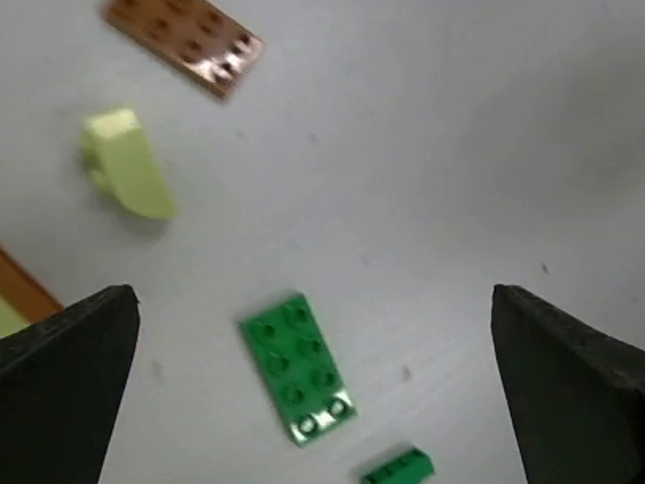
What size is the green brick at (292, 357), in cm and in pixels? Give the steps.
Actual size ≈ 6.3 cm
Edges: (271, 310), (327, 433)
Apparent size = sqrt((327 - 271)^2 + (433 - 310)^2) = 135 px
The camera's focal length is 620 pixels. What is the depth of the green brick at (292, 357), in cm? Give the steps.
Depth = focal length * actual size / apparent size = 620 * 6.3 / 135 = 28.9 cm
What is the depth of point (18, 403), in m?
0.095
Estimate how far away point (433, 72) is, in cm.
31.8
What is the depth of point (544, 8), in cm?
34.3
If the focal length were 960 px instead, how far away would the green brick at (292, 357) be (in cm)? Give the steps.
Depth = focal length * actual size / apparent size = 960 * 6.3 / 135 = 44.8 cm
